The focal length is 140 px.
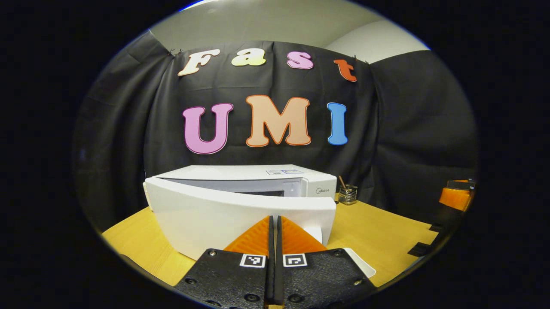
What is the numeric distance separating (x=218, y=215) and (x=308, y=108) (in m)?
0.73

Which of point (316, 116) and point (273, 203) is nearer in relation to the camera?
point (273, 203)

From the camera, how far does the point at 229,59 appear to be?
661 mm

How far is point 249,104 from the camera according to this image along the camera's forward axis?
658mm

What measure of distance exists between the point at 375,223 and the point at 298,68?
1.02 meters

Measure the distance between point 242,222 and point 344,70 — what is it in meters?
1.16

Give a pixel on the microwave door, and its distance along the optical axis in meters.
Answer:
[240, 214], 0.139 meters

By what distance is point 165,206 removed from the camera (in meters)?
0.14

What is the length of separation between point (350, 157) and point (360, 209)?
374mm

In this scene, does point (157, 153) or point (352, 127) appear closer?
point (157, 153)

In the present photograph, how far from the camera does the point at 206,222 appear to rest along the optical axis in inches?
5.47

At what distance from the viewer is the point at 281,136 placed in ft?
2.23

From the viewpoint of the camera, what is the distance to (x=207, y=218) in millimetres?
139

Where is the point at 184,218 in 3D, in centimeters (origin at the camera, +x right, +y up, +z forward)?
(-12.0, -9.4, 14.0)

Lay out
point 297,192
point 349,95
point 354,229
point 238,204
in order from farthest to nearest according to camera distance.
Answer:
point 349,95
point 354,229
point 297,192
point 238,204

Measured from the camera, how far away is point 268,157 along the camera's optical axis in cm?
68.6

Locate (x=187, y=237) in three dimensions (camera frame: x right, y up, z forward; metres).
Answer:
(-0.125, -0.132, 0.137)

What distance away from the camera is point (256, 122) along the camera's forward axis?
66.2 cm
